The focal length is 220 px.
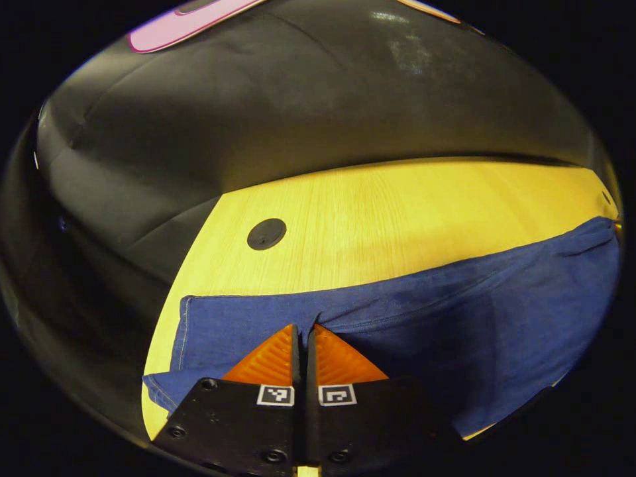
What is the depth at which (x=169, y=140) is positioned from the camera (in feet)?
0.87

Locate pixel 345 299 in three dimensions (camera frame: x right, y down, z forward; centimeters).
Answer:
(2.4, 5.9, 17.1)

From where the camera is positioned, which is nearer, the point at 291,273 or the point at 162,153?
the point at 291,273

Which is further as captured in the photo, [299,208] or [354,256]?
[299,208]

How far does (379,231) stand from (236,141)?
0.27 m

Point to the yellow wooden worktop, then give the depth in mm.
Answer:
[385,226], 234 mm

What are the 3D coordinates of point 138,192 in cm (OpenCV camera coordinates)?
(-38.7, -11.8, 32.9)

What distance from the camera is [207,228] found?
0.34 meters

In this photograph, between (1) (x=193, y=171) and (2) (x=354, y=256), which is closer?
(2) (x=354, y=256)

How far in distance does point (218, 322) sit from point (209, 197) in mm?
306

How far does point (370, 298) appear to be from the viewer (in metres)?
0.17

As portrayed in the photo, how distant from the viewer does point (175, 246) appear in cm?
44.9

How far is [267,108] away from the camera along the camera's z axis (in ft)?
0.81

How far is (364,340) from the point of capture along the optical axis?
0.456 feet

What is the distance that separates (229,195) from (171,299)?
0.25 m

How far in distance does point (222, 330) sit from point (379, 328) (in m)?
0.15

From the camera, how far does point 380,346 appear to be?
13.2cm

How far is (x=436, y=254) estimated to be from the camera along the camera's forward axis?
18.6cm

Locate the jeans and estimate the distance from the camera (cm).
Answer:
(444,332), 12.6 cm

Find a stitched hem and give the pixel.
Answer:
(184, 332)
